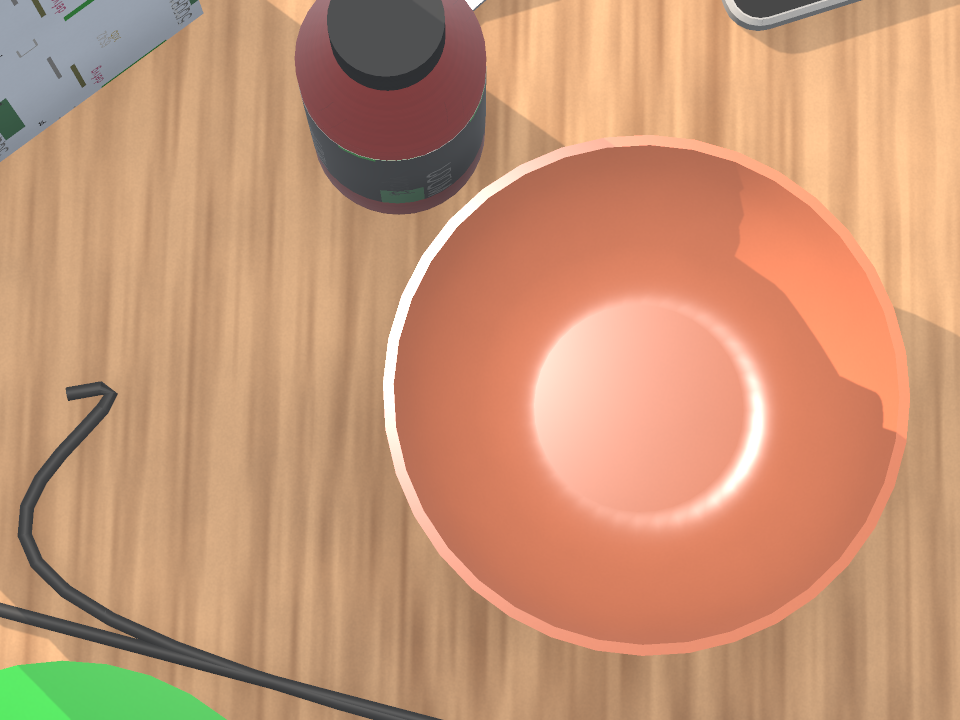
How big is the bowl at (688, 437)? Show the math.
Real size ≈ 14.5 cm
Edges: (461, 210), (831, 580)
Size in pixels = √((831 - 461)² + (580 - 210)²) = 523 px
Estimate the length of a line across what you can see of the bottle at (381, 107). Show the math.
Real size ≈ 5.1 cm
Edges: (304, 107), (485, 107)
Size in pixels = 485 - 304 = 181 px
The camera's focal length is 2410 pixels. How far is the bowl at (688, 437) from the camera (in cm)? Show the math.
Distance = focal length × real size / size in pixels = 2410 × 14.5 / 523 = 66.8 cm
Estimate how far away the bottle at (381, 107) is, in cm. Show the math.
Distance = focal length × real size / size in pixels = 2410 × 5.1 / 181 = 67.9 cm
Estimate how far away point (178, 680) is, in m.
0.69
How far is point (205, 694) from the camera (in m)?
0.69
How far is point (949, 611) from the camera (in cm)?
69.6
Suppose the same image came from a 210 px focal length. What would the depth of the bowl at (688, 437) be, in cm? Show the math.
Distance = focal length × real size / size in pixels = 210 × 14.5 / 523 = 5.8 cm
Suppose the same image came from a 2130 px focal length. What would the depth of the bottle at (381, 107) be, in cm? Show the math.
Distance = focal length × real size / size in pixels = 2130 × 5.1 / 181 = 60.0 cm
